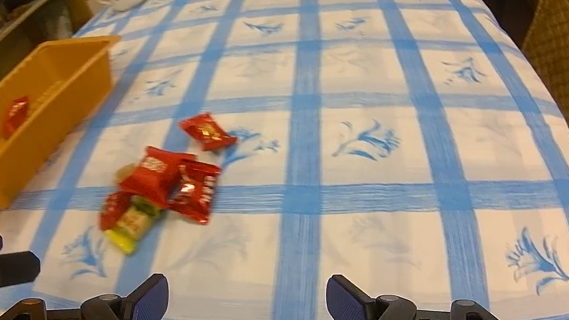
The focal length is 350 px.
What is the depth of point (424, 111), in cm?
28.2
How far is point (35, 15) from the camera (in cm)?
112.2
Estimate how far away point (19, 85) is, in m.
0.437
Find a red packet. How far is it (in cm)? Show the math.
Pixel: (192, 201)
Endpoints: (178, 187), (212, 195)
Span in the image = √((212 − 178)² + (195 − 187)²) = 35 px
Actual span ≈ 2.7 cm
Distance = focal length × actual span / span in the image = 350 × 2.7 / 35 = 27.0 cm
